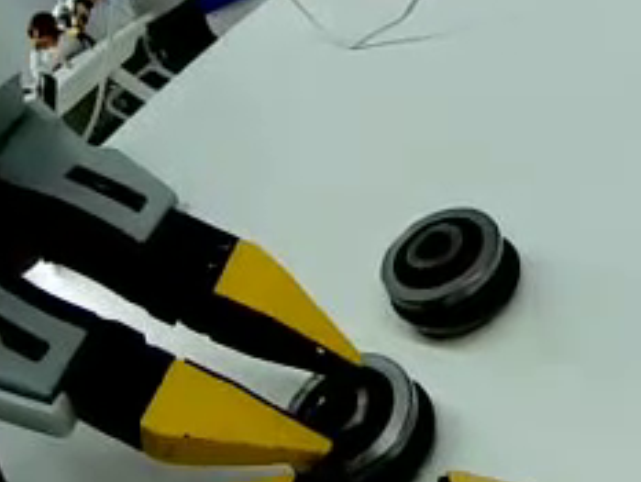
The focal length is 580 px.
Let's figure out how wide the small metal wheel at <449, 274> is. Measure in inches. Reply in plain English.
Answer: The estimated width of the small metal wheel at <449, 274> is 1.6 inches.
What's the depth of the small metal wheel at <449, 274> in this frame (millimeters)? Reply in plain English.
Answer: The depth of the small metal wheel at <449, 274> is 175 millimeters.
